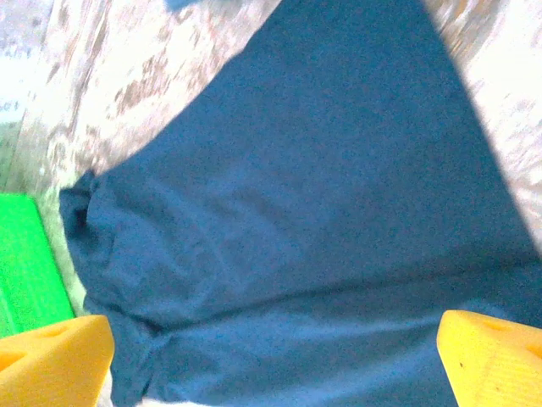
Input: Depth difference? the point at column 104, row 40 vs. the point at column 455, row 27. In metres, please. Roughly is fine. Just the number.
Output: 0.21
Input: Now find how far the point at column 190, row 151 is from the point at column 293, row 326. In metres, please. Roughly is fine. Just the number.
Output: 0.20
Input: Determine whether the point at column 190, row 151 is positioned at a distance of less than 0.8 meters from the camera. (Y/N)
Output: Y
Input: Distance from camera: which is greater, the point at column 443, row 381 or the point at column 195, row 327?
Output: point at column 195, row 327
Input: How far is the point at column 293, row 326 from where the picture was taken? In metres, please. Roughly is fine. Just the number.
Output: 0.29
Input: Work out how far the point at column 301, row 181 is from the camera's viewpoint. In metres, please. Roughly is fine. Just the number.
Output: 0.26
